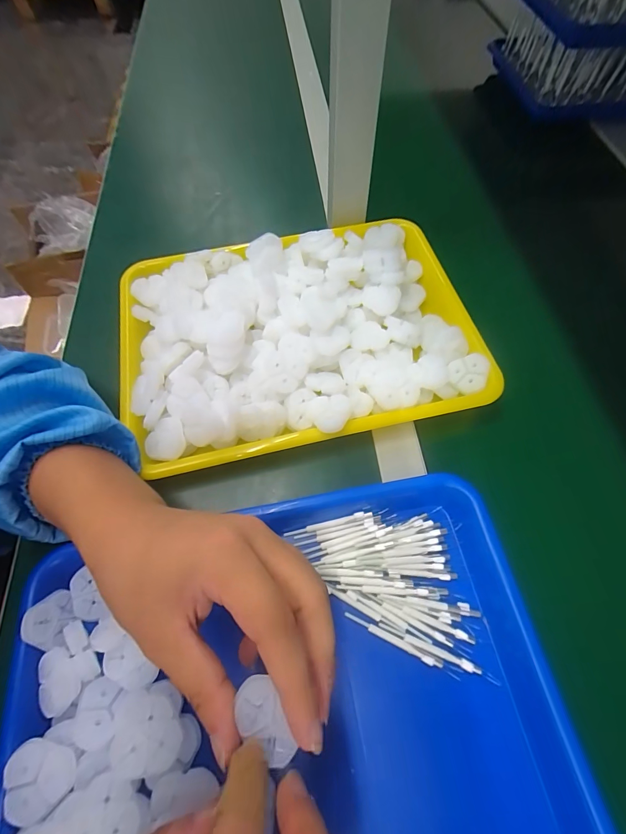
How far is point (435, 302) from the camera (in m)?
0.322
